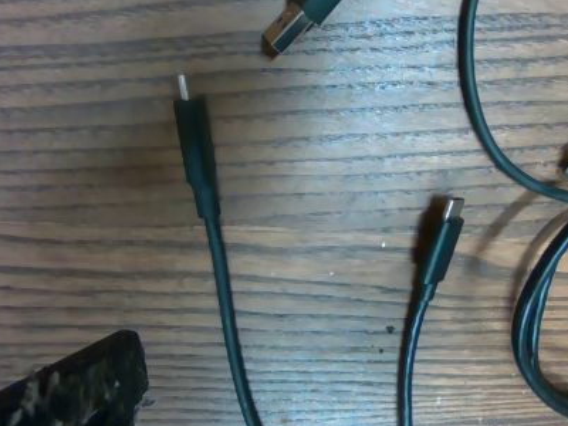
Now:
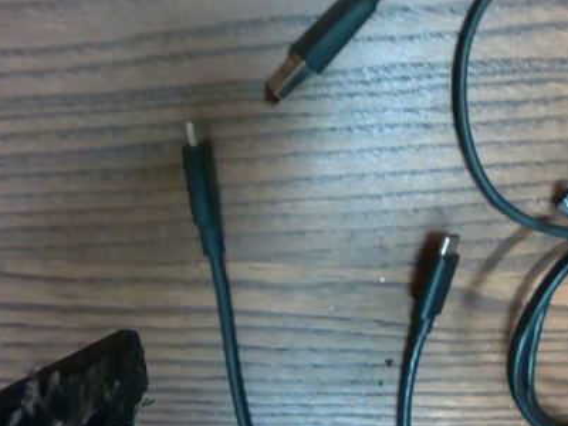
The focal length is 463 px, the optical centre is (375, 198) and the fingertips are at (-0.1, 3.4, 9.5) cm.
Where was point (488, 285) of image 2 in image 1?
[493, 251]
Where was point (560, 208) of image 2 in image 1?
out of view
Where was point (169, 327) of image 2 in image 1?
[163, 291]
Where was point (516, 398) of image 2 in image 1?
[521, 369]
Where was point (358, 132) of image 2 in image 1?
[359, 90]
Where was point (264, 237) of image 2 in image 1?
[261, 199]
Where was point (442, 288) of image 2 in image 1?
[444, 257]
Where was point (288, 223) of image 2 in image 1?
[286, 185]
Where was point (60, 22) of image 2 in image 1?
out of view
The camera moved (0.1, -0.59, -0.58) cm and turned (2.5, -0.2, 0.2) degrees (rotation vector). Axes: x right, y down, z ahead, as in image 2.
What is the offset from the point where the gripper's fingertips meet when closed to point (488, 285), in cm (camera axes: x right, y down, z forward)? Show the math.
In image 1: (493, 251)
Lens distortion: small
With the camera's turn undone = (493, 251) rotated by (-2.5, 0.2, -0.2) degrees = (496, 271)
Shift in y = 271 − 285 = -14 px
Pixels from centre = 271 − 198 = 73 px
Depth = (focal length × move down − pixels from centre × move ahead) ÷ shift = (463 × (-0.59) − 73 × (-0.58)) ÷ (-14) = (-273.17 − (-42.34)) ÷ (-14) = -230.83 ÷ (-14) = 16.5 cm
Right of the camera = (x − centre x) × depth ÷ focal length = (488 − 375) × 16.5 ÷ 463 = 4.0 cm
Down from the camera = (y − centre y) × depth ÷ focal length = (285 − 198) × 16.5 ÷ 463 = 3.1 cm
Offset = (right, down, depth) − fingertips = (4.0, 3.1, 16.5) − (-0.1, 3.4, 9.5) = (4.1, -0.3, 7.0) cm
Is that point where the fingertips would close? no
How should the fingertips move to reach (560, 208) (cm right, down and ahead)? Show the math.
In image 1: out of view, so can't triangulate
Depth by eye ≈ 16.3 cm
Right of the camera = (x − centre x) × depth ÷ focal length = (560 − 375) × 16.3 ÷ 463 = 6.5 cm
Down from the camera = (y − centre y) × depth ÷ focal length = (208 − 198) × 16.3 ÷ 463 = 0.4 cm
Offset = (right, down, depth) − fingertips = (6.5, 0.4, 16.3) − (-0.1, 3.4, 9.5) = (6.6, -3.0, 6.8) cm
Is that point where the fingertips would close? no
